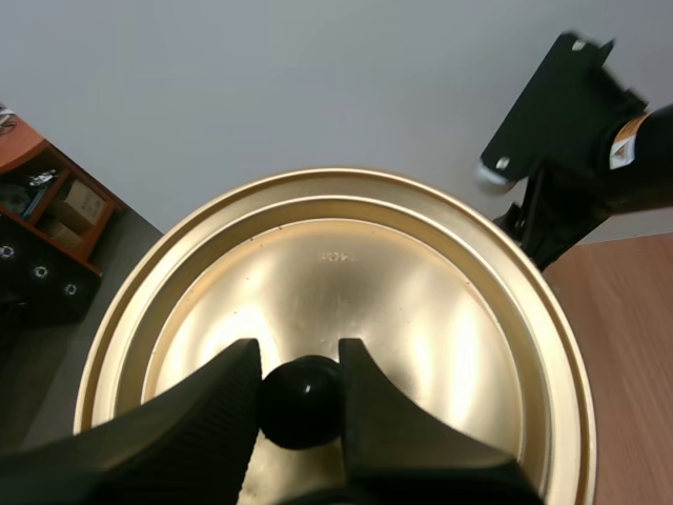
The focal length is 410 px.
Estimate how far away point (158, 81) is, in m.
0.381
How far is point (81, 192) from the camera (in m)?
2.530
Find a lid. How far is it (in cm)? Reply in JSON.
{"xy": [302, 260], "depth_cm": 15.3}
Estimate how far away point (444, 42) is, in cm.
33.1
